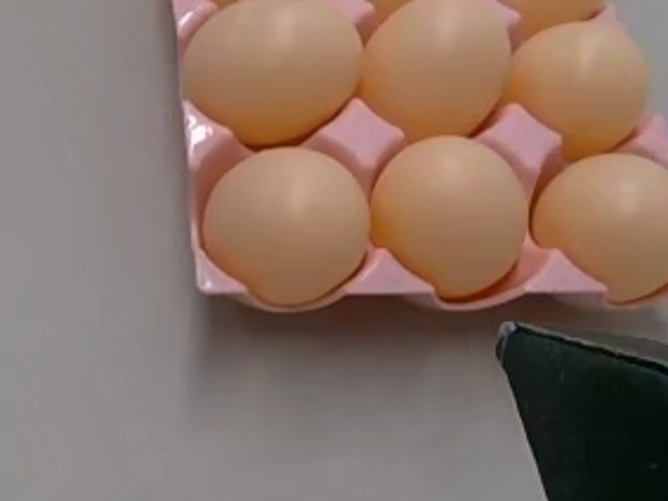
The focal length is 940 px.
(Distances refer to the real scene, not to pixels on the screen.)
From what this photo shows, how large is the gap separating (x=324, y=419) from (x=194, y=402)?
0.106ft

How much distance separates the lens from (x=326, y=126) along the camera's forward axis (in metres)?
0.251

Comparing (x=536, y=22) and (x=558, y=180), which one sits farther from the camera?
(x=536, y=22)

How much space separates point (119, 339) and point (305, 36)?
0.302 feet

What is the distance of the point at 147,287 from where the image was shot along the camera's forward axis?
9.66 inches

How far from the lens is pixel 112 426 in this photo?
21.8cm

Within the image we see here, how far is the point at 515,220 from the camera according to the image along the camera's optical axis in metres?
0.237

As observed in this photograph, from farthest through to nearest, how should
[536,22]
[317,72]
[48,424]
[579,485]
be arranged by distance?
[536,22]
[317,72]
[48,424]
[579,485]

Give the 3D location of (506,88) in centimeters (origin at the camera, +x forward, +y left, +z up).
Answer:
(27.6, -4.7, 4.5)

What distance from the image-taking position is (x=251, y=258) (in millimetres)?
222

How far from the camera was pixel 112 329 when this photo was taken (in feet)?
0.768

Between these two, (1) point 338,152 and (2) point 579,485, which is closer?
(2) point 579,485

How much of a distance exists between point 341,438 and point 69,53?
0.495ft

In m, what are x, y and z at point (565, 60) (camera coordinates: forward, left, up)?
(0.270, -0.061, 0.051)

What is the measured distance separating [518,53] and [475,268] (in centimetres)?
7.7

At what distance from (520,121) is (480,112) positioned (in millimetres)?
12

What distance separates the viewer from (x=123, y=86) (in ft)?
0.946

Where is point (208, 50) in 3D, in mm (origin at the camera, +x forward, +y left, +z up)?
(250, 33, 53)

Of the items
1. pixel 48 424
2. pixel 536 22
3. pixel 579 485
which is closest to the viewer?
pixel 579 485

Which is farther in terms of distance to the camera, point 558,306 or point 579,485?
point 558,306

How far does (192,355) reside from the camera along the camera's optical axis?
235mm

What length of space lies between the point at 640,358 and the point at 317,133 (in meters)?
0.174

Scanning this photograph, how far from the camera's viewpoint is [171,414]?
22.4 cm
